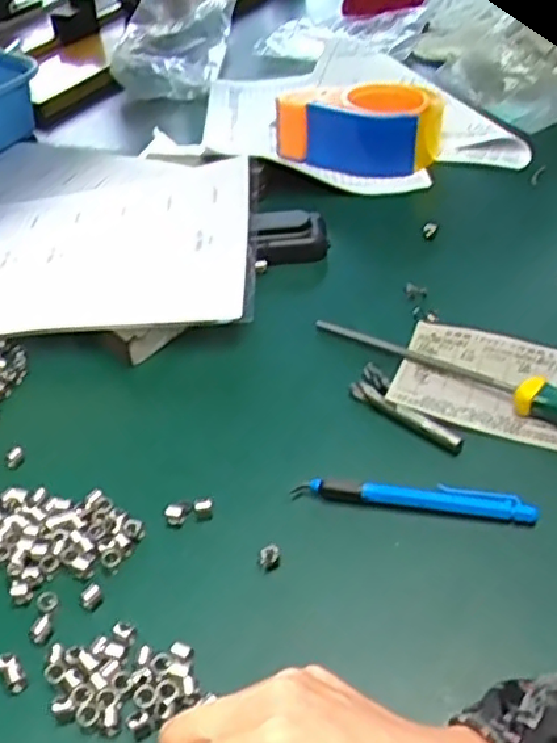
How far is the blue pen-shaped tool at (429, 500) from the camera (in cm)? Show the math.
Edges: (301, 484), (538, 513)
True size across the line of sight ~ 12.9 cm
Size in pixels = sqrt((538 - 301)**2 + (513 - 484)**2) = 239 px
Focal length ~ 780 px
Distance from the camera = focal length * true size / size in pixels = 780 * 12.9 / 239 = 42.1 cm
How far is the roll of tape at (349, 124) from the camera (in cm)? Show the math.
Edges: (276, 129), (441, 129)
True size across the line of sight ~ 15.3 cm
Size in pixels = 441 - 276 = 165 px
Distance from the camera = focal length * true size / size in pixels = 780 * 15.3 / 165 = 72.3 cm
